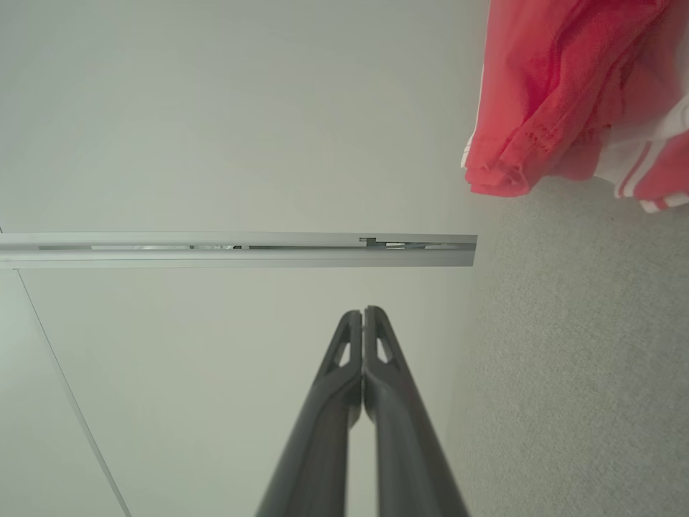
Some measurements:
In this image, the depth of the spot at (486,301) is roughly 37 centimeters.
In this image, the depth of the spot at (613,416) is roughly 17 centimeters.
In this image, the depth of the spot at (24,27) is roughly 61 centimeters.
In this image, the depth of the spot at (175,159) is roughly 68 centimeters.
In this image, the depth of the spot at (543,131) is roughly 14 centimeters.
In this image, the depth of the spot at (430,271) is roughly 74 centimeters.
